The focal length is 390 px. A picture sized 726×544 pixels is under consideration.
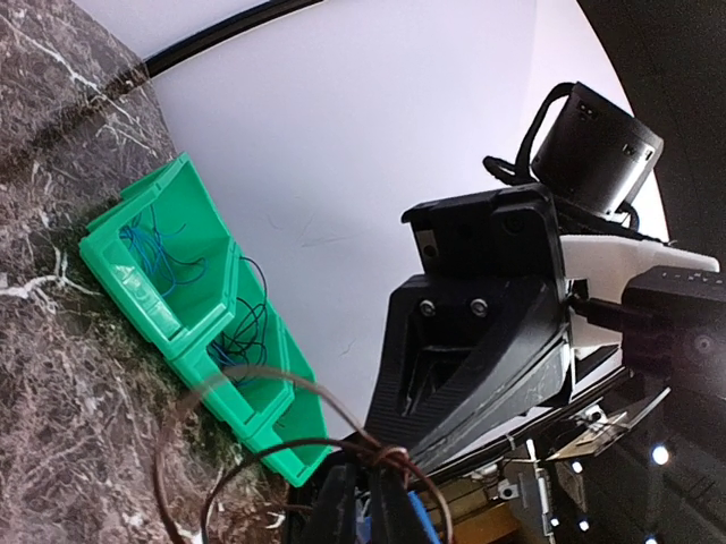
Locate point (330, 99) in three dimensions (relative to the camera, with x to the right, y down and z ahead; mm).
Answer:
(-42, -322, 669)

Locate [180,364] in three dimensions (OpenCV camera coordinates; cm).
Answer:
(-14.1, 7.4, 29.1)

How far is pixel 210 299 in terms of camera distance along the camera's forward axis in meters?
0.322

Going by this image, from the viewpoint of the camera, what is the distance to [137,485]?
0.681ft

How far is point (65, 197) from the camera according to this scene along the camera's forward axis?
0.828 feet

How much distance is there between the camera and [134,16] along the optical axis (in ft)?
1.523

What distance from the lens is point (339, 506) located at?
2.82 inches

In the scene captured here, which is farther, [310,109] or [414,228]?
[310,109]

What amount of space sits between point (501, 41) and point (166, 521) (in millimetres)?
911

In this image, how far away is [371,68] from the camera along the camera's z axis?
2.181 ft

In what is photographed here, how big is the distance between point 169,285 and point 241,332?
11.9 cm

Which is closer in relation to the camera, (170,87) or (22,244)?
(22,244)

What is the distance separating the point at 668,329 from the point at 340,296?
0.633 m

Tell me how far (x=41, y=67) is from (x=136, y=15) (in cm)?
31.9

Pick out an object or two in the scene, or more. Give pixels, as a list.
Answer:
- blue cable (159, 244)

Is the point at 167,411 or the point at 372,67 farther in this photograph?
the point at 372,67

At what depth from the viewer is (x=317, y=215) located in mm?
694

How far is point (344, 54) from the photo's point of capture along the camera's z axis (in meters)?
0.659
